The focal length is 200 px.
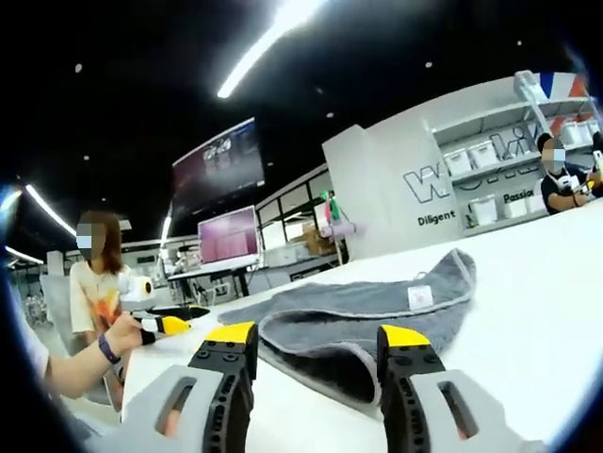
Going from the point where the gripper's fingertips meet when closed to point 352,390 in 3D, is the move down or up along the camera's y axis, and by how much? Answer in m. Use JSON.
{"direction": "down", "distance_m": 0.063}

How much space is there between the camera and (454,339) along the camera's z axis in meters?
0.14

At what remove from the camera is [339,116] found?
259.4cm

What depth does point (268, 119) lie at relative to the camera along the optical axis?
2.41m

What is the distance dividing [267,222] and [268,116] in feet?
10.71

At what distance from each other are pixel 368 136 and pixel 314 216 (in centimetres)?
207.3

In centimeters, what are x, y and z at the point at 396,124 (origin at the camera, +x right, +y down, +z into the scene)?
(125.1, -170.5, 249.3)

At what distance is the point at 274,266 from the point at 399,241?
1764 mm

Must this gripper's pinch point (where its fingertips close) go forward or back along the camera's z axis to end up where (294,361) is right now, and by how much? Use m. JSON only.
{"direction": "forward", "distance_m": 0.051}

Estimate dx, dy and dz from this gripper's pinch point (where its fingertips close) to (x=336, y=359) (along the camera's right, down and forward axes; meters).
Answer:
(0.009, 0.053, 0.026)

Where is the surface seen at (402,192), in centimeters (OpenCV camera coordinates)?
(125.8, -61.8, 257.7)

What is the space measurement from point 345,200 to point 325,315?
2.81 metres

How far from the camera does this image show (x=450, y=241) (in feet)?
7.19

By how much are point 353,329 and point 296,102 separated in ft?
8.90

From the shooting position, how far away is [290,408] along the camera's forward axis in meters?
0.12

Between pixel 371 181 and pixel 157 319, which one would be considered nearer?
pixel 157 319

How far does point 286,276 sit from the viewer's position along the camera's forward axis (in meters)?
2.34

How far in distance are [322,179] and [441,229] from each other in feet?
8.42

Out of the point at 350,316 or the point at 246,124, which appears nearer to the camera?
the point at 350,316

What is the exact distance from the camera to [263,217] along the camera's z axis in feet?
17.70

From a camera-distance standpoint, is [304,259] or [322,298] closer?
[322,298]

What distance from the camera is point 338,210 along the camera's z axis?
2.73m

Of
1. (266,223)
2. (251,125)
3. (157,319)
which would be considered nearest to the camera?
(157,319)

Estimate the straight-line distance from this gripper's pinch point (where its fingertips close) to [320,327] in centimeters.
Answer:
13.7

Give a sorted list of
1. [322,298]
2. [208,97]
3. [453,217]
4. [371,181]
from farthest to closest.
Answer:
[371,181] > [453,217] > [208,97] > [322,298]

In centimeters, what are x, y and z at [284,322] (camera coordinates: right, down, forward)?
(-4.4, 12.9, 28.2)

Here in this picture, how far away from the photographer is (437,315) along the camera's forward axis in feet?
0.60
